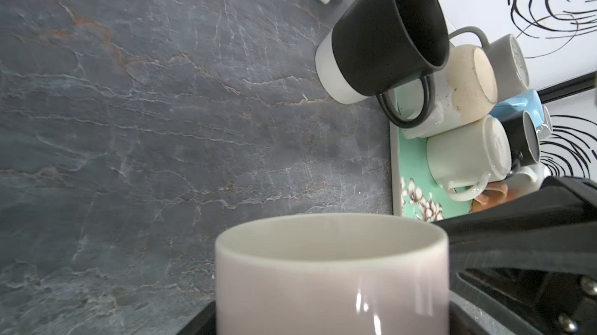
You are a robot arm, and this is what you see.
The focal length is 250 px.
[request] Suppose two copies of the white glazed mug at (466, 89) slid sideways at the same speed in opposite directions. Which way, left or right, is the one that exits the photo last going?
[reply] Left
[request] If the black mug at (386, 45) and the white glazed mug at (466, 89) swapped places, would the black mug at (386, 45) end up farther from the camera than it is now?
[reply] Yes
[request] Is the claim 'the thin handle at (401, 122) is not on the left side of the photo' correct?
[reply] Yes
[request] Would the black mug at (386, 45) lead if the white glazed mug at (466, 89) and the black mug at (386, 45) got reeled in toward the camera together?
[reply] Yes
